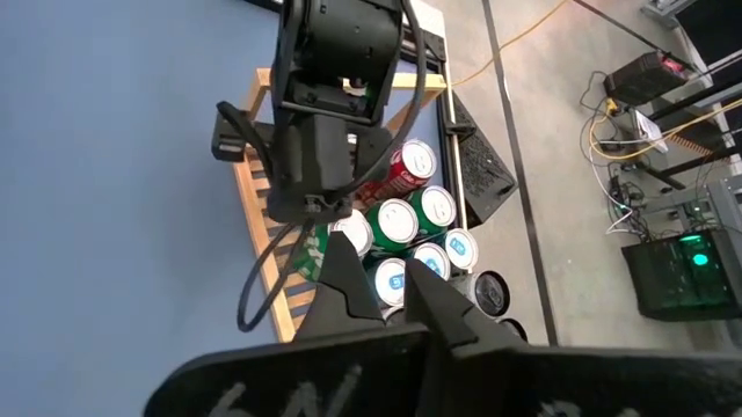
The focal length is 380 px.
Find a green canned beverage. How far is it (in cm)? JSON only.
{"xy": [431, 200], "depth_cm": 48.3}
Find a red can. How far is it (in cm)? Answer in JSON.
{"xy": [413, 162], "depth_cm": 48.7}
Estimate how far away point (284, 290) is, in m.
0.472
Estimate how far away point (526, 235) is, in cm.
209.1
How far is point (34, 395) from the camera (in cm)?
33.7
